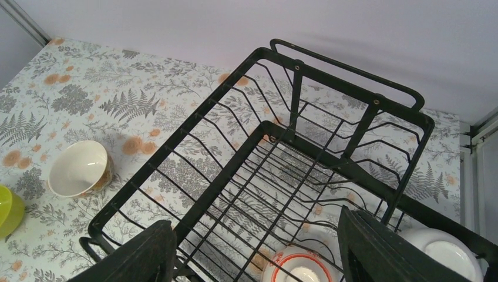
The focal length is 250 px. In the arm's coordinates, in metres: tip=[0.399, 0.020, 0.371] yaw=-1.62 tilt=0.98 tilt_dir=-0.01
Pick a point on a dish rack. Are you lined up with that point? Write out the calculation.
Dish rack: at (281, 167)
Spot straight below the gripper: (273, 278)
Error right in the picture ≈ 0.023 m
Error up in the picture ≈ 0.190 m
Picture right, in the arm's axes = (cos(yaw), sin(yaw)) = (cos(-1.62), sin(-1.62)) = (-0.049, -0.999)
Picture up, in the arm's axes = (-sin(yaw), cos(yaw)) = (0.999, -0.049)
Move = error right * picture right + error up * picture up = 0.023 * (-0.049, -0.999) + 0.190 * (0.999, -0.049) = (0.189, -0.032) m
Goal = tip + move = (0.399, 0.020) + (0.189, -0.032) = (0.588, -0.012) m
Length of the move = sqrt(0.189^2 + (-0.032)^2) = 0.192 m
Lined up (within 0.02 m)? 0.192 >= 0.02, so no
